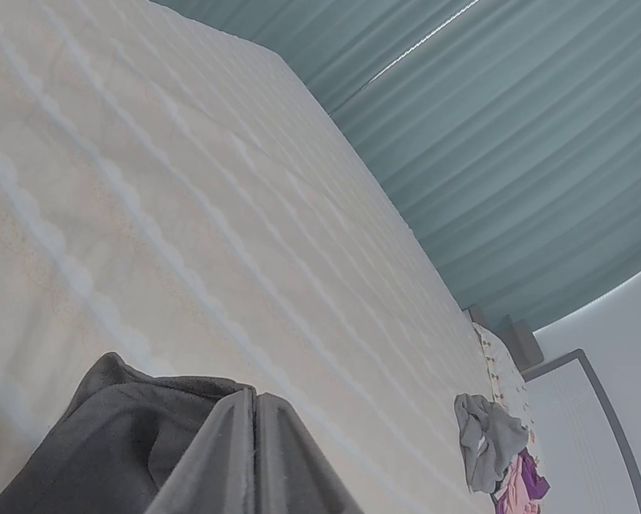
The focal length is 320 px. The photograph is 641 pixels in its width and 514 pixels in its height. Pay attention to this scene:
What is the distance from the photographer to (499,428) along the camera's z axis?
2.024ft

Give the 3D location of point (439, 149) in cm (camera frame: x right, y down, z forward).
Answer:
(59.0, -50.7, 149.7)

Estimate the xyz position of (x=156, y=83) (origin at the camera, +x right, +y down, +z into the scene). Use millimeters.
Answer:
(-198, -218, 332)

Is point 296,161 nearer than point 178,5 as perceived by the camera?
Yes

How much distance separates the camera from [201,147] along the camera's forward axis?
35.0 cm

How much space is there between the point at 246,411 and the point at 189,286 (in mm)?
182

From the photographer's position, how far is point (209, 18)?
4.548ft

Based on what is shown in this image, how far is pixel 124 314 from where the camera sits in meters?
0.18

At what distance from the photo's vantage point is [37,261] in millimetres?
143

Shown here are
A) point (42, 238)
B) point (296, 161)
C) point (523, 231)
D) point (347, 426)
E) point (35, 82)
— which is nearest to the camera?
point (42, 238)

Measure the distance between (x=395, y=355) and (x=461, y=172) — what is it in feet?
4.21

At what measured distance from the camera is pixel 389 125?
1490 millimetres

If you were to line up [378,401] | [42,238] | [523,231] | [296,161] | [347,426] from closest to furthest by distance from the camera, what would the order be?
[42,238]
[347,426]
[378,401]
[296,161]
[523,231]

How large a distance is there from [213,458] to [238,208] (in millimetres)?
316

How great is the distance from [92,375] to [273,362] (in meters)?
0.16

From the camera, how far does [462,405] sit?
2.281ft

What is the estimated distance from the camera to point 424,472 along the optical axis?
0.43 meters

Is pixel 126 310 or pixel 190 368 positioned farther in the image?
pixel 190 368

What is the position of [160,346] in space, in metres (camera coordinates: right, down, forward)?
(-0.106, 0.062, 0.195)

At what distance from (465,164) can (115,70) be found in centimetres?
156.5

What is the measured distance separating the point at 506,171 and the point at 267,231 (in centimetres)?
152.7

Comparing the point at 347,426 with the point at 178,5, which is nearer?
the point at 347,426

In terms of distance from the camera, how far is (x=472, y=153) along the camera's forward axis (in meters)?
1.48
